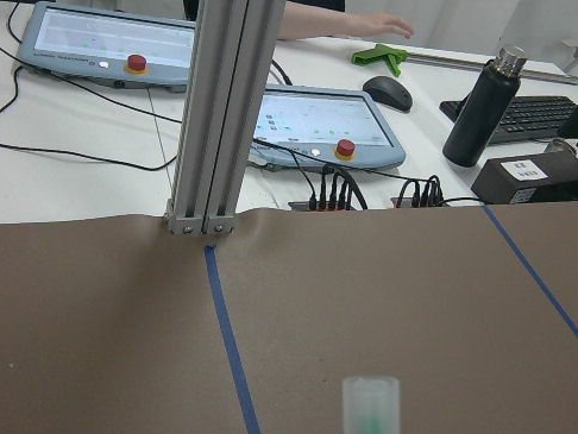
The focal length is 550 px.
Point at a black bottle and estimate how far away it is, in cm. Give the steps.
Location: (496, 86)
Endpoints: (455, 162), (517, 48)
Size in the image = sqrt((517 - 455)**2 + (162 - 48)**2) = 130 px
Actual size ~ 22.8 cm
Distance from the camera = focal length * actual size / size in the image = 550 * 22.8 / 130 = 96.5 cm
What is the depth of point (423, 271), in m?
0.637
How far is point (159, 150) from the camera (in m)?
0.829
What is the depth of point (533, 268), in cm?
70.3
